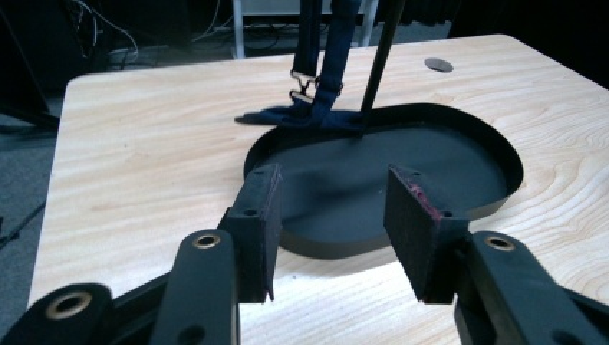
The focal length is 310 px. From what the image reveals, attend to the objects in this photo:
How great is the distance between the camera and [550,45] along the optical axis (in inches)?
43.31

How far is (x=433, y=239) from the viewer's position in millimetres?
72

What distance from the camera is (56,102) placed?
1.28 metres

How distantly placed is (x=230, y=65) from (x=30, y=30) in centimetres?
113.1

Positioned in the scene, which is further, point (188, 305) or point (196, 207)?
point (196, 207)

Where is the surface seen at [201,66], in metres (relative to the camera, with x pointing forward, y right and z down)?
(0.450, -0.149, -0.154)

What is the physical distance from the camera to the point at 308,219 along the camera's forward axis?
0.945 ft

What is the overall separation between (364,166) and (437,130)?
0.414 ft

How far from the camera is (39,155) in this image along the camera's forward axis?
42.82 inches

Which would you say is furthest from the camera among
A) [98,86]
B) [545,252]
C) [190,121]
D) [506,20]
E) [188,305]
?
[506,20]

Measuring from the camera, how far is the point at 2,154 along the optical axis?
3.524ft

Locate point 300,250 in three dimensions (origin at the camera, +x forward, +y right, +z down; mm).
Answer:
(258, -3, 64)

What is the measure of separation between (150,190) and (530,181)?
16.01 inches

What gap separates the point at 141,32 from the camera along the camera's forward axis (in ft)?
5.02

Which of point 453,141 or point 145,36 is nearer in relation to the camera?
point 453,141

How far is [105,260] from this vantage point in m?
0.24

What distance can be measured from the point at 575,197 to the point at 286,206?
1.047ft

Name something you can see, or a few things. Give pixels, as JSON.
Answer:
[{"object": "dark strap", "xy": [323, 68]}]
